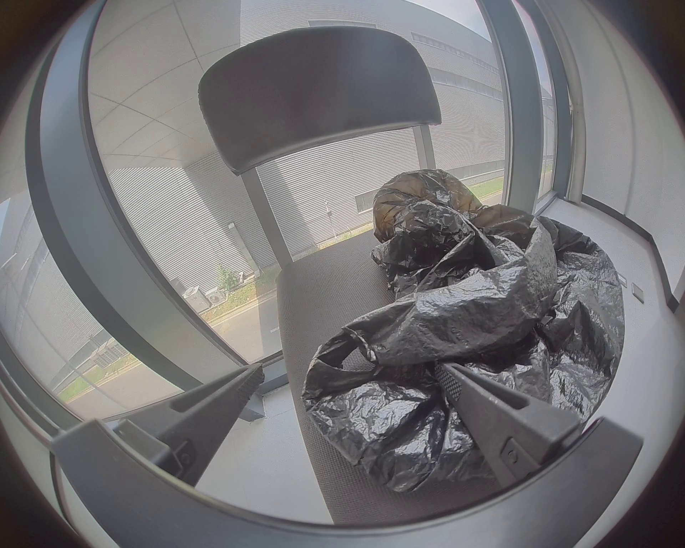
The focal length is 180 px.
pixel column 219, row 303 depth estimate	42.4 cm
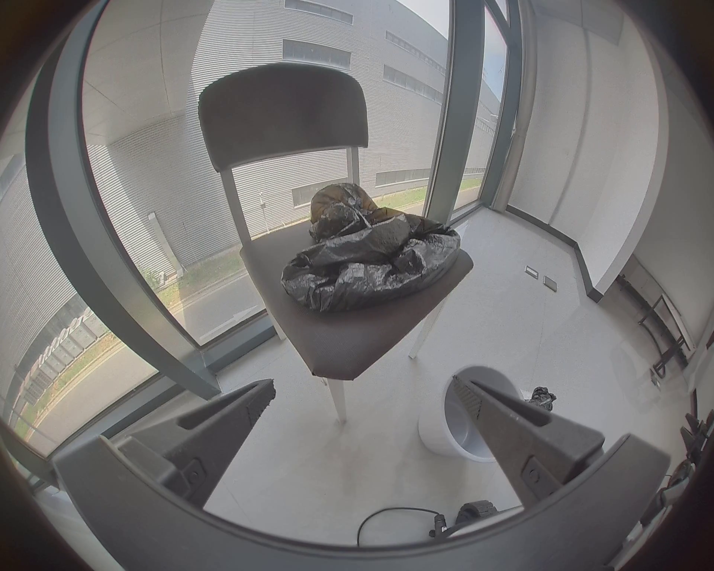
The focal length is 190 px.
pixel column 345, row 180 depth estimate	54.0 cm
